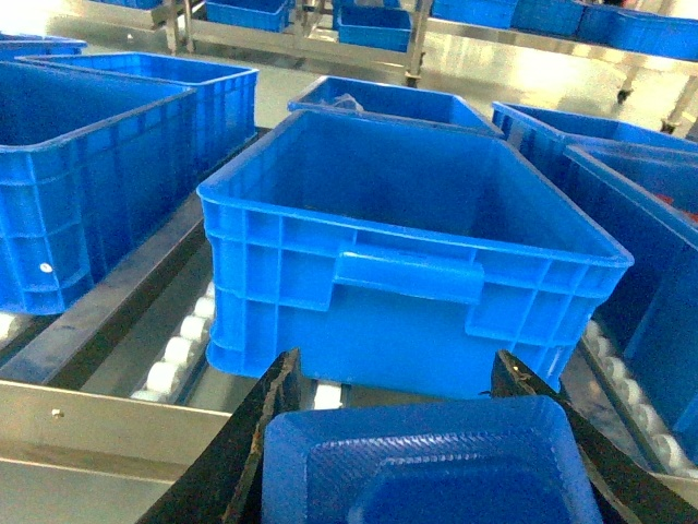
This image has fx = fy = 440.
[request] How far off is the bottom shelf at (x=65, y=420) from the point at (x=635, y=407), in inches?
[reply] roughly 19.9 inches
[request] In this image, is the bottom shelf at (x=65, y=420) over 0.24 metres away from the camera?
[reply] yep
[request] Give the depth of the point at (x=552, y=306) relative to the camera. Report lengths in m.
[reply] roughly 0.320 metres
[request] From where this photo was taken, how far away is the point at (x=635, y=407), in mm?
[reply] roughly 434 millimetres
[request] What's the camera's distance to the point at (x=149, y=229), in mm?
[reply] roughly 578 millimetres
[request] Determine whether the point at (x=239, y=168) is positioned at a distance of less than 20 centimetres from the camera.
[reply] nope
